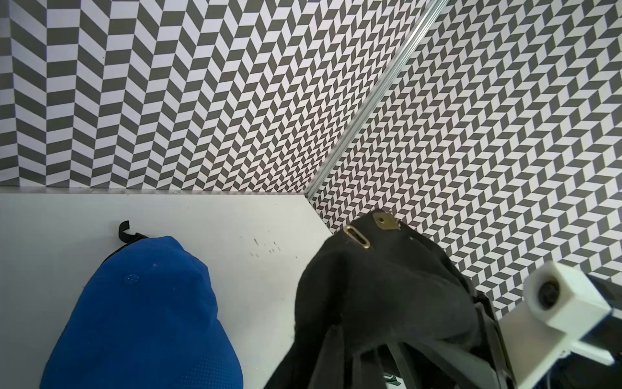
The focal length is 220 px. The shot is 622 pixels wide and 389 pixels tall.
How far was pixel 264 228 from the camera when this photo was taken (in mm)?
639

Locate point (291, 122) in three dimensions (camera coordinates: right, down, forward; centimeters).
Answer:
(-9.2, -21.8, 62.2)

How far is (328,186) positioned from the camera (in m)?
0.876

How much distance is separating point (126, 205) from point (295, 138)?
1.445 ft

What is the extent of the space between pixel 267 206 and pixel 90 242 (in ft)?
1.363

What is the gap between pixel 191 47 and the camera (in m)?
0.363

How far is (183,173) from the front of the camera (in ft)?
1.731

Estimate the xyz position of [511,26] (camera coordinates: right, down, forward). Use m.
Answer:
(0.465, -0.415, 0.541)

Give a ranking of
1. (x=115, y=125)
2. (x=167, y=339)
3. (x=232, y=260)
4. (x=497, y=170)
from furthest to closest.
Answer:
(x=497, y=170), (x=232, y=260), (x=115, y=125), (x=167, y=339)

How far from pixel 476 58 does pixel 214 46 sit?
64.6 cm

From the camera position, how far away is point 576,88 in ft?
1.597

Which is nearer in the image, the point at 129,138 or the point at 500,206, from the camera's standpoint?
the point at 129,138

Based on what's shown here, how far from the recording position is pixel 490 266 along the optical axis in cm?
60.0

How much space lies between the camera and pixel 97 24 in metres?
0.289

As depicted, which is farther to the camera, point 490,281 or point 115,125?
point 490,281

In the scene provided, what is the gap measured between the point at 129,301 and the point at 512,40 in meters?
0.923

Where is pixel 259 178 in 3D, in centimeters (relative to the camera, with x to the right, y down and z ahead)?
(-21.0, -7.8, 70.9)

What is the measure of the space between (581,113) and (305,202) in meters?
0.793

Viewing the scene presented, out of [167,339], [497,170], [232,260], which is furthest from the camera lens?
[497,170]

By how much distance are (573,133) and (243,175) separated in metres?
0.831

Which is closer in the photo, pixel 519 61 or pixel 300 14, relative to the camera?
pixel 300 14

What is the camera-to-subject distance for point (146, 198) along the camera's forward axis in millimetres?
473

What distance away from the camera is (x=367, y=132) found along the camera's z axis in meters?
0.772
